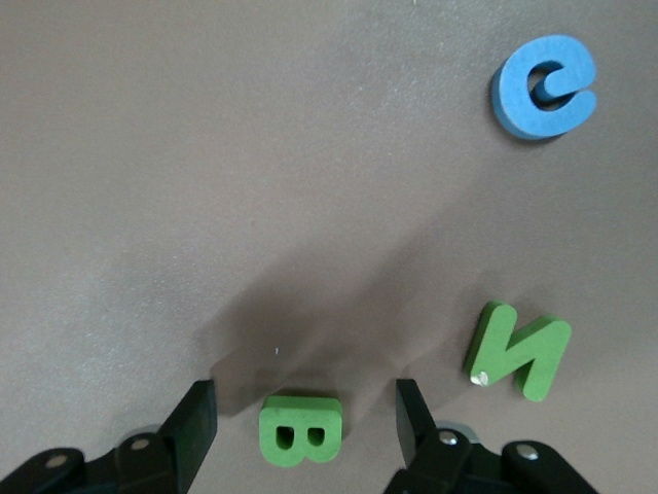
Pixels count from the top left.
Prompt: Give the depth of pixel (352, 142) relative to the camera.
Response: 14.1 centimetres

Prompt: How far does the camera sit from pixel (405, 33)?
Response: 13.5 centimetres

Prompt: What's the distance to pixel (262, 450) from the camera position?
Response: 15.1 centimetres

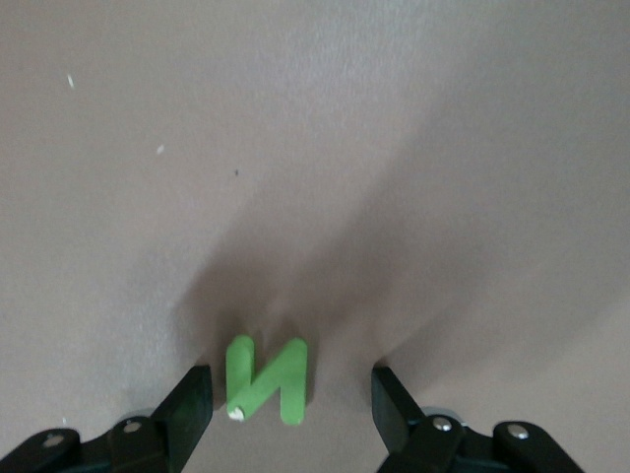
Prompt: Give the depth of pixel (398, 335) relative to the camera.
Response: 14.4 centimetres

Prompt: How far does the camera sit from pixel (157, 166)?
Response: 13.6 centimetres

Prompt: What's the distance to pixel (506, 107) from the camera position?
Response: 12.8 centimetres

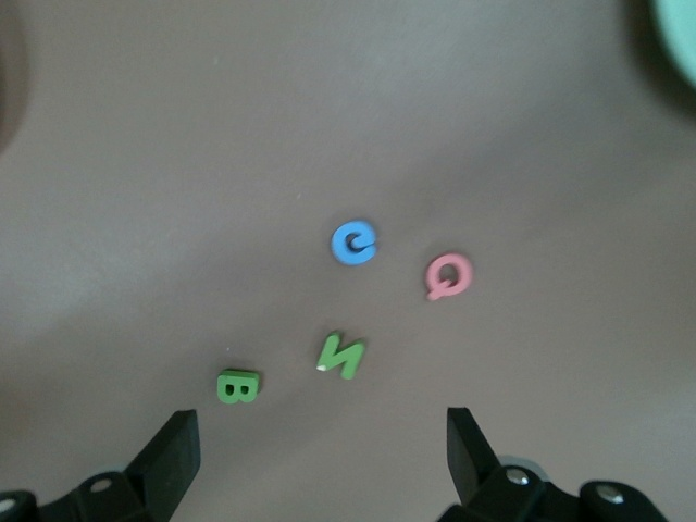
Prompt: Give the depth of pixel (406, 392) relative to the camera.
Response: 34.7 centimetres

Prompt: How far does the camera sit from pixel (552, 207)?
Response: 31.3 centimetres

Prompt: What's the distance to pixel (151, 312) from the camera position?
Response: 32.3 centimetres

